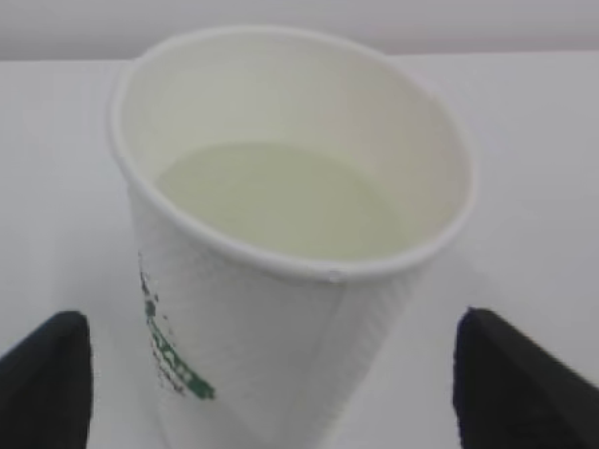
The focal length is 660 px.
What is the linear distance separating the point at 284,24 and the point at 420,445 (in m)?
0.275

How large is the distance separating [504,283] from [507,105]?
0.500 ft

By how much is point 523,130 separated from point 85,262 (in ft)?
0.833

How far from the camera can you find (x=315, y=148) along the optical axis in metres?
0.195

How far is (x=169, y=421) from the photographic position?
0.190 metres

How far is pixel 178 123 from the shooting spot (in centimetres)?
17.6

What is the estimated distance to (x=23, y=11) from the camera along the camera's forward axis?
35.6cm

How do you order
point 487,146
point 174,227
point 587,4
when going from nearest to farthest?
point 174,227 < point 487,146 < point 587,4

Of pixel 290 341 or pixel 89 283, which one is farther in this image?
pixel 89 283

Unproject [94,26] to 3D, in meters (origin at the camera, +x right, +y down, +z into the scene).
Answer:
(-0.119, -0.116, 0.373)

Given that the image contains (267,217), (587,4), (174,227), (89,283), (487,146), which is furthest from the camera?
(587,4)

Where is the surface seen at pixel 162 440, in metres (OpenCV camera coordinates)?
(-0.043, 0.067, 0.208)

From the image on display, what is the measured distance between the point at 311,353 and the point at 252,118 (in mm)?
77

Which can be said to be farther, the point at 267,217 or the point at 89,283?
the point at 89,283

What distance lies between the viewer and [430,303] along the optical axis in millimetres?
270

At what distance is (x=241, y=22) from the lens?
39.9cm

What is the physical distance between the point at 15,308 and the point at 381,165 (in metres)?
0.142

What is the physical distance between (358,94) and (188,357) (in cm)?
8.6

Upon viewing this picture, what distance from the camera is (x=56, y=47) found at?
0.377m

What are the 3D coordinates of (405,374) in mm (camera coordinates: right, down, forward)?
(38, 53, 242)

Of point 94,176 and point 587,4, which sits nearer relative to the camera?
point 94,176

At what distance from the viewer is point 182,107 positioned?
175mm

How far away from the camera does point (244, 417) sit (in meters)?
0.164
